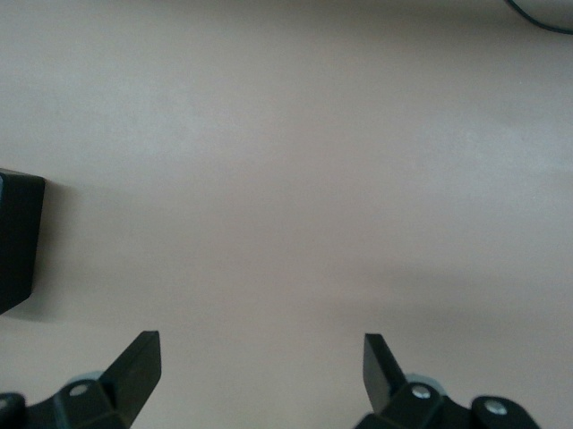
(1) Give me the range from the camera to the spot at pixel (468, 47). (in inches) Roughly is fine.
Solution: About 22 inches from the camera.
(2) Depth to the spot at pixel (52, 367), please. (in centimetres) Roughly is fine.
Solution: Looks like 63 centimetres.
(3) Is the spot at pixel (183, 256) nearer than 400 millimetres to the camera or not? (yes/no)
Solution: no
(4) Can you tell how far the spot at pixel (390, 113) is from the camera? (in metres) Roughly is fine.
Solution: Estimated at 0.58 metres.
